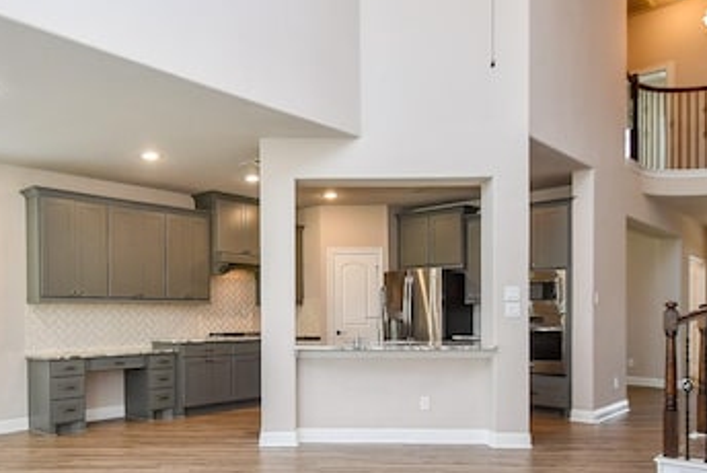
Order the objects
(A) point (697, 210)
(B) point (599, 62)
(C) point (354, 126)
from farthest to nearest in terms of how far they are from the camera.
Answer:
1. (A) point (697, 210)
2. (B) point (599, 62)
3. (C) point (354, 126)

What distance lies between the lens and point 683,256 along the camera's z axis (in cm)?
978

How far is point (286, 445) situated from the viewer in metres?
5.21

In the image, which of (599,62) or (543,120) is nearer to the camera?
(543,120)

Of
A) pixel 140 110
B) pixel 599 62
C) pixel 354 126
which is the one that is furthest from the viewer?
pixel 599 62

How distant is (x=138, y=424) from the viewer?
248 inches

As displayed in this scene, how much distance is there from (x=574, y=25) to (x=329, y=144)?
3040mm

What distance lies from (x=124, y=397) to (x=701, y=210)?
8.24 m

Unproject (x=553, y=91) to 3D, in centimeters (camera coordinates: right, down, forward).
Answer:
(181, -130, 631)

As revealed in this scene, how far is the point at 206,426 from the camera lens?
6.18 meters

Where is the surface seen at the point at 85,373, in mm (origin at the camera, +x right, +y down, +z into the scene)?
(-2827, 1434, 6149)

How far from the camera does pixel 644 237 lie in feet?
33.2

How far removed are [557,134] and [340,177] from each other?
2.23m

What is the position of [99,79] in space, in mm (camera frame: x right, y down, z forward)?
(-1639, -999, 3961)

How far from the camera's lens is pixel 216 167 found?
255 inches

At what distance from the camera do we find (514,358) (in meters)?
5.48

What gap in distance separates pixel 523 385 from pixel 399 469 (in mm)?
1514

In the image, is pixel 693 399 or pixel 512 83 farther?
pixel 693 399

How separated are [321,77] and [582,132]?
10.2 ft

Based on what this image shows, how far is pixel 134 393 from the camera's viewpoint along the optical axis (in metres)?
6.70

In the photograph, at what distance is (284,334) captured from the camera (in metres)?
5.28

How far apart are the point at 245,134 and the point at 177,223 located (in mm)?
2361
